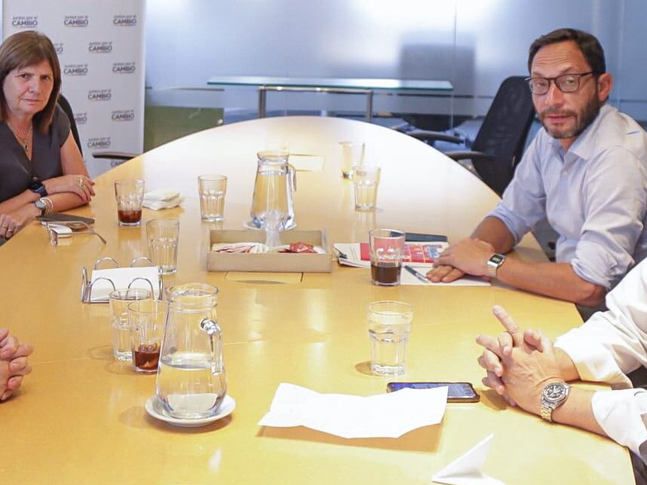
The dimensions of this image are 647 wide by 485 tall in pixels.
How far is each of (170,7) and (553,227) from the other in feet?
16.4

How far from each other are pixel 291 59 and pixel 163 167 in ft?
12.3

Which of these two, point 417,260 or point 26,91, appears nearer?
point 417,260

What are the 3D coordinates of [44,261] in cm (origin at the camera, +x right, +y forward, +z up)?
(-69, 275, -5)

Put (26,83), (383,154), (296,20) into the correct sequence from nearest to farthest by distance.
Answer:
1. (26,83)
2. (383,154)
3. (296,20)

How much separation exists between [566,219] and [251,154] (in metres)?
1.66

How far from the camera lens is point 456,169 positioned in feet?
14.1

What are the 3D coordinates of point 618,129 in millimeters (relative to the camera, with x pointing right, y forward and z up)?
(758, 2957, 293)

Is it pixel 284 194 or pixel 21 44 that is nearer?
pixel 284 194

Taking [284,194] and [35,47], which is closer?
[284,194]

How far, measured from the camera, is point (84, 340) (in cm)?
212

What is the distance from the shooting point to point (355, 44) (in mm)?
7699

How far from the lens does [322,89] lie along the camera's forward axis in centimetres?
707

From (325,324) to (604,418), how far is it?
0.66 m

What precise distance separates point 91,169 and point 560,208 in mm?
4703

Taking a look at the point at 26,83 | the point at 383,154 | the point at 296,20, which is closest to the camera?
the point at 26,83

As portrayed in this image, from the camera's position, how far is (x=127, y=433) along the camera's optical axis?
5.51 feet

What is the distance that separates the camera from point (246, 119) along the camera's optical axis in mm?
7790

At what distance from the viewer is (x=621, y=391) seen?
183 cm

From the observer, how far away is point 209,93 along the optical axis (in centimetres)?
778

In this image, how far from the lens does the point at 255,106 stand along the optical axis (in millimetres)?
7869

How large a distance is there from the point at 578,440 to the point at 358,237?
1.39 meters

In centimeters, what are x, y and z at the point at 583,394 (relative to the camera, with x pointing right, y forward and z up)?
(41, 182, -24)
